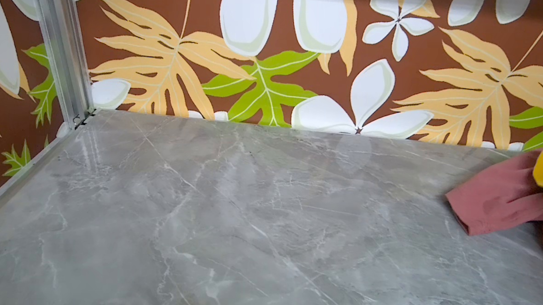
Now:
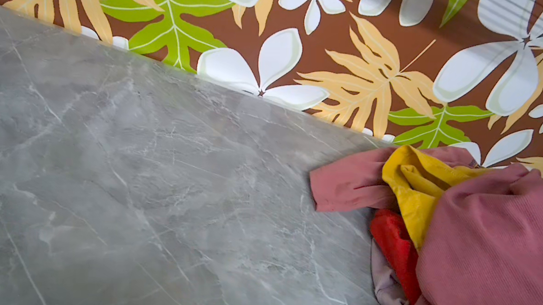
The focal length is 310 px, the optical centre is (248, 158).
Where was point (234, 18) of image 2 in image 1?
[321, 66]
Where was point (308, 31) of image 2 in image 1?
[398, 58]
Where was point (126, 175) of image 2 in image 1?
[264, 226]
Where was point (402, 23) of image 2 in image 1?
[502, 21]
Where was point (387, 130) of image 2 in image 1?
[512, 138]
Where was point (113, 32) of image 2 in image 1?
[214, 109]
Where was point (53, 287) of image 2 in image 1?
out of view
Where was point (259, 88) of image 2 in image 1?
[355, 126]
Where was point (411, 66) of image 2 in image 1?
[523, 62]
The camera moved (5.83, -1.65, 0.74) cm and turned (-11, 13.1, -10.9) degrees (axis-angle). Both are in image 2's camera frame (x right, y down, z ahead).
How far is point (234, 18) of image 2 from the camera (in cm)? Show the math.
Match in image 1: (321, 66)
Lens distortion: small, but non-square pixels can throw off triangulation
Depth ≈ 46.3 cm
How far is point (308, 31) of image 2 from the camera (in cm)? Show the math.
Match in image 1: (398, 58)
Lens distortion: small, but non-square pixels can throw off triangulation
Depth ≈ 47.5 cm
